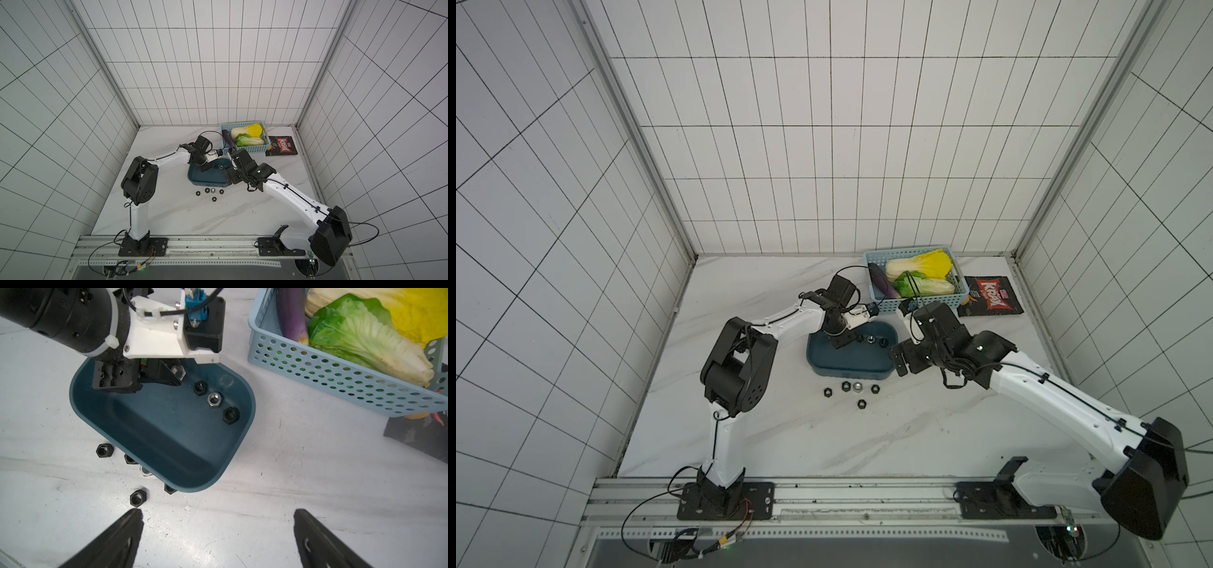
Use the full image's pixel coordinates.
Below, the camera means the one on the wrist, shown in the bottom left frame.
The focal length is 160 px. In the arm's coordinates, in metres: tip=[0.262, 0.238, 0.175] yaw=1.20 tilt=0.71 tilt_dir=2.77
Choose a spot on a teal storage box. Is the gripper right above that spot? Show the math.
Teal storage box: at (155, 424)
Spot straight below the gripper: (218, 489)
Gap right in the picture: about -0.111 m
Gap up in the picture: about 0.098 m
Picture right, in the arm's axes = (cos(yaw), sin(yaw)) = (cos(1.20), sin(1.20)) = (0.362, 0.932)
Picture up, in the arm's axes = (-sin(yaw), cos(yaw)) = (-0.932, 0.362)
Move = gap right * picture right + gap up * picture up = -0.111 * (0.362, 0.932) + 0.098 * (-0.932, 0.362) = (-0.132, -0.068) m
Goal = tip + move = (0.262, 0.238) + (-0.132, -0.068) = (0.130, 0.170) m
Length of the move = sqrt((-0.132)^2 + (-0.068)^2) = 0.148 m
Lined up (within 0.02 m)? 0.148 >= 0.02, so no
